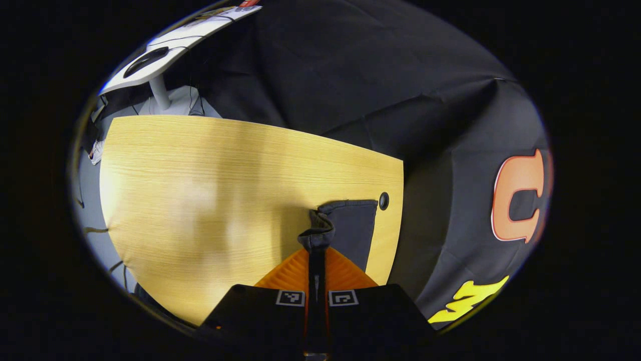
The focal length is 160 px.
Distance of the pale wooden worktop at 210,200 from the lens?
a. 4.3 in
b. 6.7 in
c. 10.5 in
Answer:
b. 6.7 in
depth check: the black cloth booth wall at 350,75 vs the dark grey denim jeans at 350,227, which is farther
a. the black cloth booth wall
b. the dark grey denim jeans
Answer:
a. the black cloth booth wall
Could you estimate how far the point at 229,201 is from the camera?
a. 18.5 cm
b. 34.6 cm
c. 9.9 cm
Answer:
a. 18.5 cm
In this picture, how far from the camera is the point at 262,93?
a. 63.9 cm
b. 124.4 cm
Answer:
a. 63.9 cm
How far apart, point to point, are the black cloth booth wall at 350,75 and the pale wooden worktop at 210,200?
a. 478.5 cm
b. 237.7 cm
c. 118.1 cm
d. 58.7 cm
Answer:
d. 58.7 cm
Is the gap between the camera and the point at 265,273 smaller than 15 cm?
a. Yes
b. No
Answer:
b. No
